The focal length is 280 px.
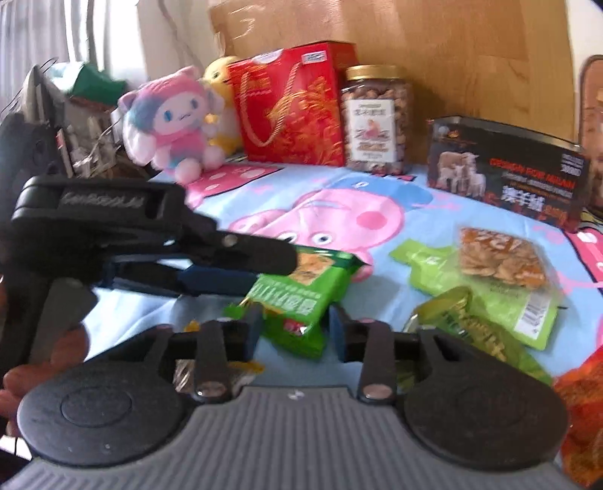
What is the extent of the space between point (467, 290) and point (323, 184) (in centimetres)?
24.1

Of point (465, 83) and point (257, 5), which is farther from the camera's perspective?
point (257, 5)

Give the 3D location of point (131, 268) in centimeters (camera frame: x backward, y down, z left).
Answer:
(-15.5, 1.7, 10.3)

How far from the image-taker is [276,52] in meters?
0.356

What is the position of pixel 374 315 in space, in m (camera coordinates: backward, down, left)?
(-0.158, 0.045, -0.048)

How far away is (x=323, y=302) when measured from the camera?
146mm

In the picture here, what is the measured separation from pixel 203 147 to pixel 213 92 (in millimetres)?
111

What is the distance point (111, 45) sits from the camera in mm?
561

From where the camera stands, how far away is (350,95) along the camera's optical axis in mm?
335

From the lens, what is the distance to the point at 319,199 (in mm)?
306

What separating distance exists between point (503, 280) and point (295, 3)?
0.572 m

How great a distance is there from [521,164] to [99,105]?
91.2cm

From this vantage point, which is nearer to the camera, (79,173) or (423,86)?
(423,86)

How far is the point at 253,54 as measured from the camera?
52.0 centimetres

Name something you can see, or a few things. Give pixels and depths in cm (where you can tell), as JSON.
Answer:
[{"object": "light-green pouch", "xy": [486, 298], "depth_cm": 13.6}, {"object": "gold-green wrapper", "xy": [464, 320], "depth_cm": 12.3}, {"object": "orange-red packet", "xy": [584, 407]}]

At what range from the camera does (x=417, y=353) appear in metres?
0.079

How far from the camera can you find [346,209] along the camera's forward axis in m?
0.281

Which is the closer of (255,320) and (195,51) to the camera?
(255,320)
